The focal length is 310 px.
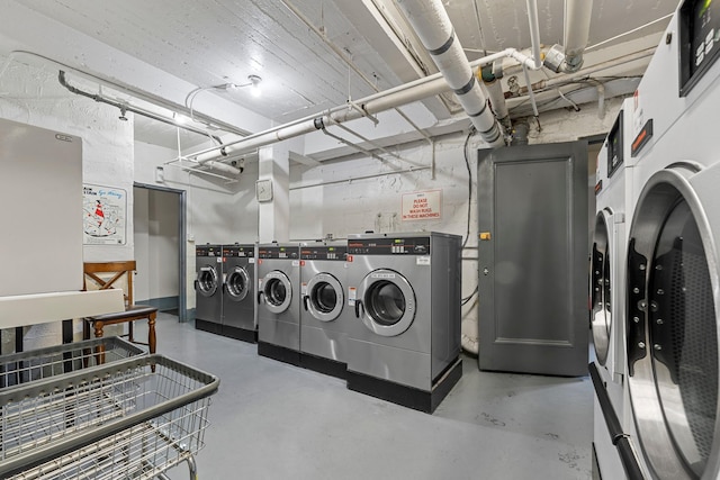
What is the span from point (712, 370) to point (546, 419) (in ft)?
6.37

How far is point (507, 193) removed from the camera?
3.06 m

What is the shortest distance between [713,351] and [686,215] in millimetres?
295

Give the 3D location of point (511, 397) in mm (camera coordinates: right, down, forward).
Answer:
(1247, 1298, 2543)

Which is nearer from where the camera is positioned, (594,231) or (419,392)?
(594,231)

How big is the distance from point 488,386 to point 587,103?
2.86 metres

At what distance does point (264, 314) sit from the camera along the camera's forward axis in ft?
11.6

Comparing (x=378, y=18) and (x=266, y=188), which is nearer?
(x=378, y=18)

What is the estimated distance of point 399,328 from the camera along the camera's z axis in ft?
7.90

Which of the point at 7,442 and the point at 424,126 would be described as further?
the point at 424,126

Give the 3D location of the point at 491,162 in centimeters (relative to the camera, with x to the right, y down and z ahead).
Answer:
(133, -79, 312)

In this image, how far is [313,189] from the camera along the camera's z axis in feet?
16.7

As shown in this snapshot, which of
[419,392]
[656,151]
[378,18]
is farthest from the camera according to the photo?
[419,392]

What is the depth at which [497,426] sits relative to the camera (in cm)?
212

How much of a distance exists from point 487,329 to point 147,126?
5.04 metres

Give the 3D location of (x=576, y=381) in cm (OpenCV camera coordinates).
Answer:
(197, 129, 281)

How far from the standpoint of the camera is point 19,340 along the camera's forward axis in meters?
1.48

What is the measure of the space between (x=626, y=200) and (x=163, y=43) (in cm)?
331

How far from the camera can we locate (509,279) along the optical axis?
120 inches

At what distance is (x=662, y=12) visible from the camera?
222 cm

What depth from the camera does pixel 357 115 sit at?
268cm

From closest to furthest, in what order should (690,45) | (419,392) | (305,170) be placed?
(690,45) < (419,392) < (305,170)

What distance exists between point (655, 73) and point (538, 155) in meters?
2.32
